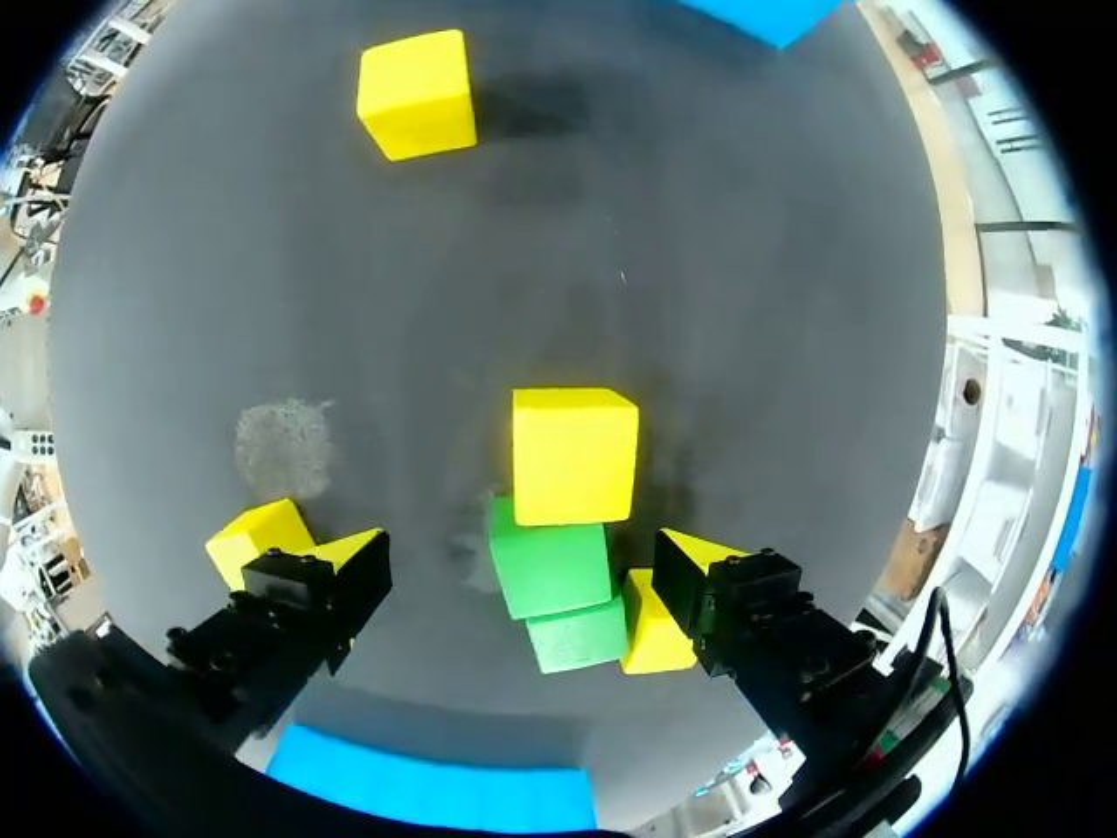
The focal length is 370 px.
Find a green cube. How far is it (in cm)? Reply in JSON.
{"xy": [552, 568], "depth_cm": 8.6}
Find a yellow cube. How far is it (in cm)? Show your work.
Pixel: (571, 435)
Endpoints: (513, 457), (634, 457)
Size in the image = 634 - 513 = 121 px
Physical size ≈ 2.7 cm
Distance from the camera = focal length * physical size / size in the image = 370 * 2.7 / 121 = 8.3 cm
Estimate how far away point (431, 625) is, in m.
0.12
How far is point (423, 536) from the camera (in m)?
0.11
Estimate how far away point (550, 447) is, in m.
0.08
